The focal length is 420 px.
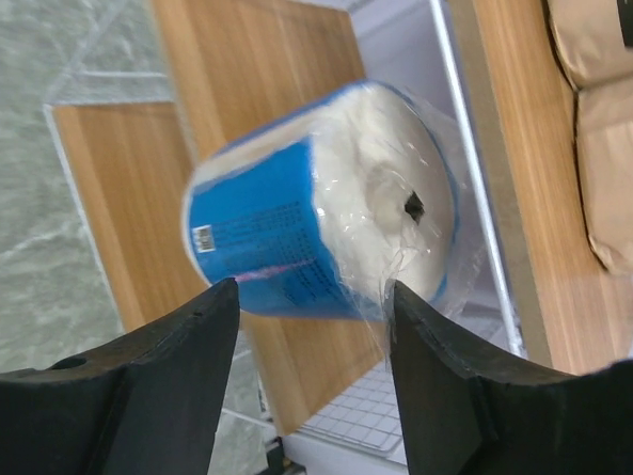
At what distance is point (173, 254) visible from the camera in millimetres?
477

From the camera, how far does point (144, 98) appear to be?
0.476m

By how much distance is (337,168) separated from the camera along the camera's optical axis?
0.491 feet

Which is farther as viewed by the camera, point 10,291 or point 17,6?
point 17,6

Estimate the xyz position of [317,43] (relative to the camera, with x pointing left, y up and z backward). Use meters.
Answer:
(-0.001, 0.155, -0.334)

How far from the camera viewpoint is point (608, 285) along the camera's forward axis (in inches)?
8.88

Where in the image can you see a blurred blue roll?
(317, 228)

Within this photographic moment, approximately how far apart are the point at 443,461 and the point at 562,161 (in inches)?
6.35

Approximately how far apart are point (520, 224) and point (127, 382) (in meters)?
0.130

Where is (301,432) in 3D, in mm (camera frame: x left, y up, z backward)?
(9, -124, -266)

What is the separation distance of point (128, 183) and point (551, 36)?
40.5cm

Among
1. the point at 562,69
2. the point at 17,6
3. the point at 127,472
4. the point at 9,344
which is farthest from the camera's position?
the point at 17,6

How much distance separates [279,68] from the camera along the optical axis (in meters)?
0.301

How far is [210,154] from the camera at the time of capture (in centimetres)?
25.3

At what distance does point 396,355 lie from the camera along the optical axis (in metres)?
0.123

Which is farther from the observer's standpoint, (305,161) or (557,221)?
(557,221)

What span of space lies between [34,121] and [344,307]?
0.406 m

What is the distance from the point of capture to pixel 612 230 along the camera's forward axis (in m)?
0.192
